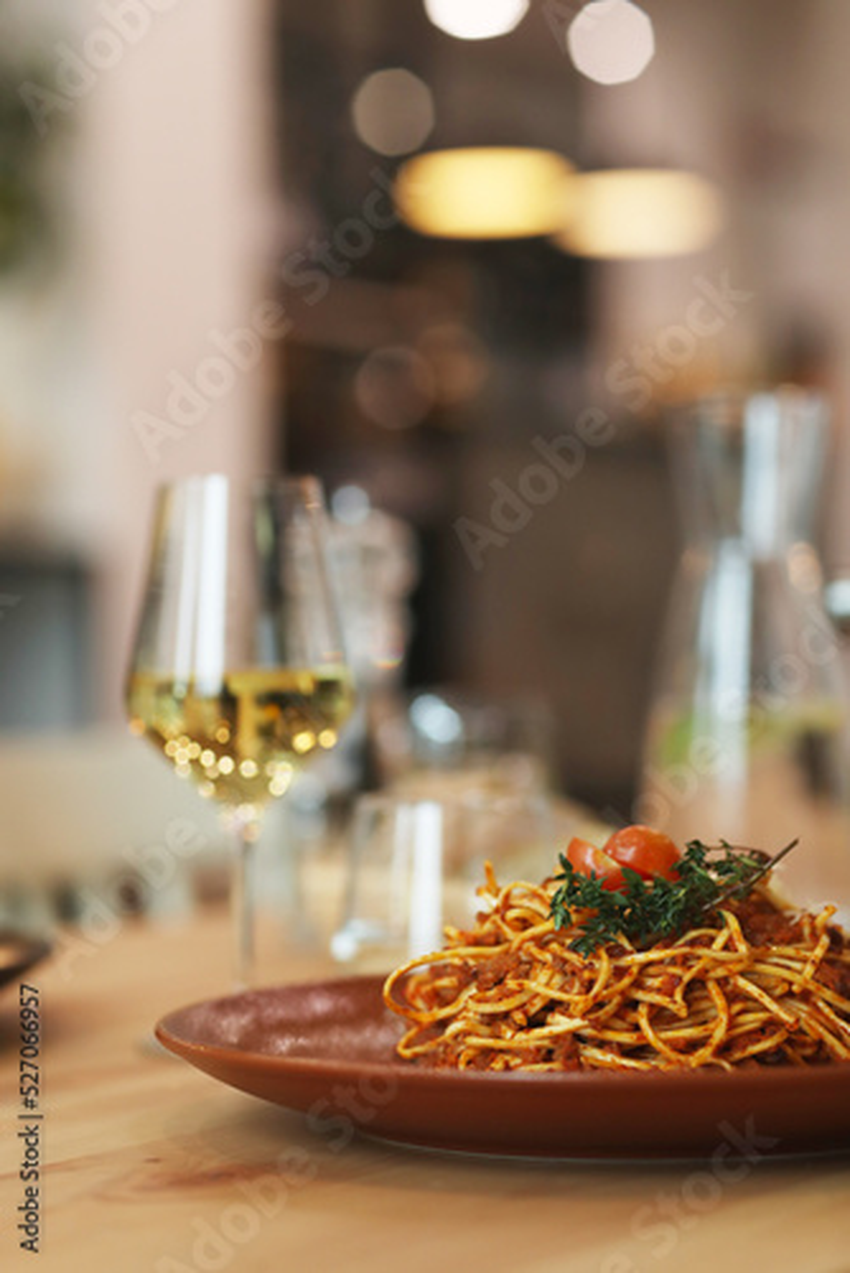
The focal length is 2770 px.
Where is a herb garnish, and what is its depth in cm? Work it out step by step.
Location: (657, 894)
Opposite edges: (556, 922), (795, 846)
Size in the image = sqrt((795 - 556)^2 + (922 - 846)^2) = 251 px
True size: about 9.0 cm
Distance = focal length * true size / size in the image = 2770 * 9.0 / 251 = 99.3 cm
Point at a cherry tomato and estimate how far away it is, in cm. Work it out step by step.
Location: (645, 851)
Opposite edges: (609, 841), (675, 861)
Size in the image = sqrt((675 - 609)^2 + (861 - 841)^2) = 69 px
True size: about 2.5 cm
Distance = focal length * true size / size in the image = 2770 * 2.5 / 69 = 100.4 cm
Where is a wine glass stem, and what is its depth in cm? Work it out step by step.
Location: (245, 892)
Opposite edges: (243, 805), (245, 986)
Size in the image = sqrt((245 - 243)^2 + (986 - 805)^2) = 181 px
True size: about 8.0 cm
Distance = focal length * true size / size in the image = 2770 * 8.0 / 181 = 122.4 cm
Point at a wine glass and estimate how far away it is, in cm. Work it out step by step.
Location: (240, 653)
Opposite edges: (240, 485), (240, 984)
Size in the image = 984 - 485 = 499 px
True size: about 22.3 cm
Distance = focal length * true size / size in the image = 2770 * 22.3 / 499 = 123.8 cm
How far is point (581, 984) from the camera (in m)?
0.984
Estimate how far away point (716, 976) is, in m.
0.982
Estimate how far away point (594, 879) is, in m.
0.998
